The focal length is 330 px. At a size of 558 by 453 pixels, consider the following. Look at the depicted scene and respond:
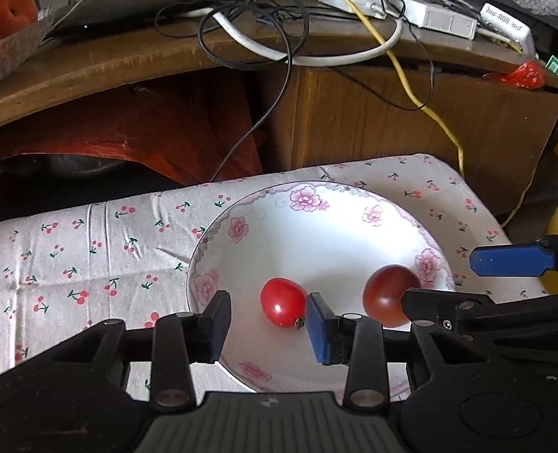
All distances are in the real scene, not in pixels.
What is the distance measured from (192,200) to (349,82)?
17.8 centimetres

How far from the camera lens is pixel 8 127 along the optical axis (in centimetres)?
28.2

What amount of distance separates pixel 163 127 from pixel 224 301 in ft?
0.835

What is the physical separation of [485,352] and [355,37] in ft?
0.887

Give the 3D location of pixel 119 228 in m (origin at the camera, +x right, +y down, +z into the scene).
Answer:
(-0.137, 0.002, 0.260)

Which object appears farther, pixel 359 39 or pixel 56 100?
pixel 359 39

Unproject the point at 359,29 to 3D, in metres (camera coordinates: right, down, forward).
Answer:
(0.081, -0.194, 0.279)

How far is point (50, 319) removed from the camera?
0.661 ft

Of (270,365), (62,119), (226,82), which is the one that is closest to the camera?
(270,365)

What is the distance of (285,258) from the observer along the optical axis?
0.838ft

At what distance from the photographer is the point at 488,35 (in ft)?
1.246

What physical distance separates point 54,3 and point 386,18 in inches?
18.79

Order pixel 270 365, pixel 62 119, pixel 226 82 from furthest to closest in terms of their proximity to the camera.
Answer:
pixel 226 82 > pixel 62 119 > pixel 270 365

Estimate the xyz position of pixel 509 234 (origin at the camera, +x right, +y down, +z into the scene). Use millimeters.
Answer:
(524, 20, 619)

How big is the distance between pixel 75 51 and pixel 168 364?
29.2 centimetres

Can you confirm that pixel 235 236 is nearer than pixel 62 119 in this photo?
Yes

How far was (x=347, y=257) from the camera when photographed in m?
0.258

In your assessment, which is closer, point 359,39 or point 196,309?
point 196,309

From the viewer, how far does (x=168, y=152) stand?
0.324 meters

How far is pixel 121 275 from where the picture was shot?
238 mm

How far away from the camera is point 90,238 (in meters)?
0.253

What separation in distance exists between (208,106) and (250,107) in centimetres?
6.4

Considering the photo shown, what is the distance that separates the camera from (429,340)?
0.269 feet
